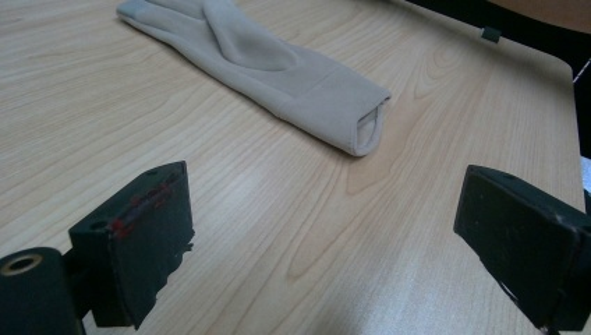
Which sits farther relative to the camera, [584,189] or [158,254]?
[584,189]

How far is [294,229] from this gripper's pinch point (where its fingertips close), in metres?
0.041

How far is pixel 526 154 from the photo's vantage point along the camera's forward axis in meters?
0.221

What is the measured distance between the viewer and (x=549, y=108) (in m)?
0.275

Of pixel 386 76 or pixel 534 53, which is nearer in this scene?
pixel 386 76

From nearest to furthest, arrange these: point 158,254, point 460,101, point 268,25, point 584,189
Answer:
point 158,254 < point 584,189 < point 460,101 < point 268,25

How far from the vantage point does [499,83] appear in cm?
29.3

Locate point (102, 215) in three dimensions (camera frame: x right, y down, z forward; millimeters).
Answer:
(-41, 10, 63)

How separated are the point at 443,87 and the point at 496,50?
0.145 m

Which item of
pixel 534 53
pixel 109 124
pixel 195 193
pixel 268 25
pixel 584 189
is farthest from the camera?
pixel 534 53

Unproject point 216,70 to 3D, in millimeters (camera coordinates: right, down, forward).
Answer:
(-57, -71, 219)

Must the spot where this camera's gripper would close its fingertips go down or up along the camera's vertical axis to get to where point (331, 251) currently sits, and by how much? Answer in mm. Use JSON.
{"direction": "down", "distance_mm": 32}

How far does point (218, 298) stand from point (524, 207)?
10.7 centimetres

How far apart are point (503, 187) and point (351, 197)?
94 millimetres

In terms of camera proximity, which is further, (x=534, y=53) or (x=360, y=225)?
(x=534, y=53)

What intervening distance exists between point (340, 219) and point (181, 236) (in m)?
0.089

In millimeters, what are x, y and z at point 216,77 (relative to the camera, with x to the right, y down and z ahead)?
(-57, -66, 219)

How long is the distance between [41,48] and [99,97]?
75 mm

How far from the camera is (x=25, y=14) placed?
24.0cm

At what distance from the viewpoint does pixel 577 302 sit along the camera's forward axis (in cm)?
6.1

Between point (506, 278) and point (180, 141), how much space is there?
0.526 ft

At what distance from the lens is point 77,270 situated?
6.0cm

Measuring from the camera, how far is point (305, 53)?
24.9 cm

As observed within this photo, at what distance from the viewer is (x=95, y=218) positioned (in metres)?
0.062

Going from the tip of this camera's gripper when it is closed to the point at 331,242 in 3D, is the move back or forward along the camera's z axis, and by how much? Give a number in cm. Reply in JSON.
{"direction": "forward", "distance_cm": 3.2}

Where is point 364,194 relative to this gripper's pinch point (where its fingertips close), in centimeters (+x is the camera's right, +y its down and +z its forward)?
(2.9, 0.8, 5.5)

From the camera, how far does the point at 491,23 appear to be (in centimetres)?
39.8
